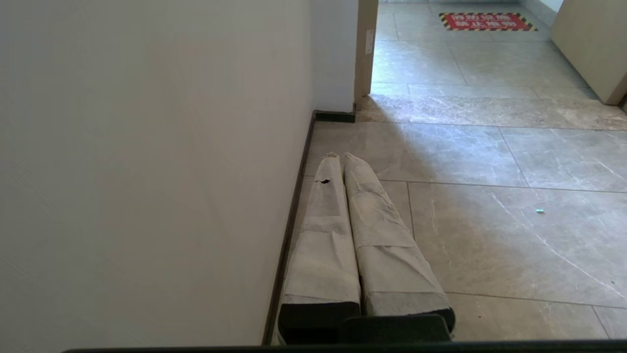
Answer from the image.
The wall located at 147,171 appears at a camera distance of 28cm.
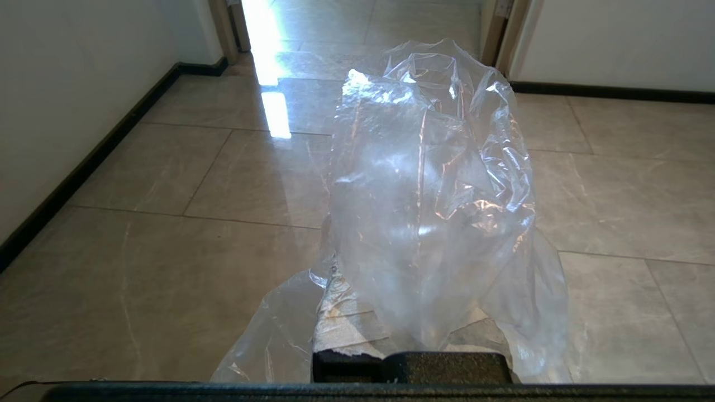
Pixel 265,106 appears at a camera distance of 138cm.
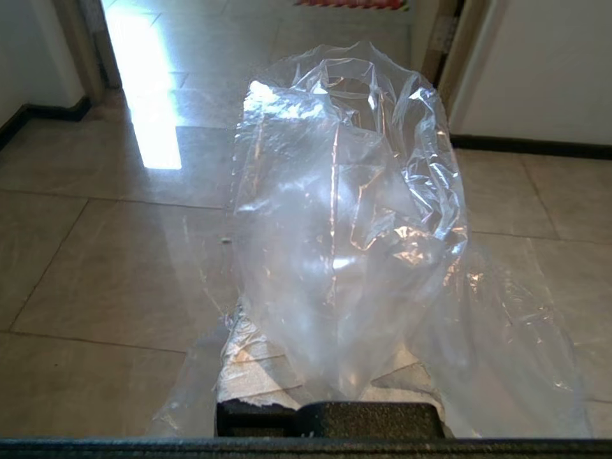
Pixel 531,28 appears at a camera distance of 110cm.
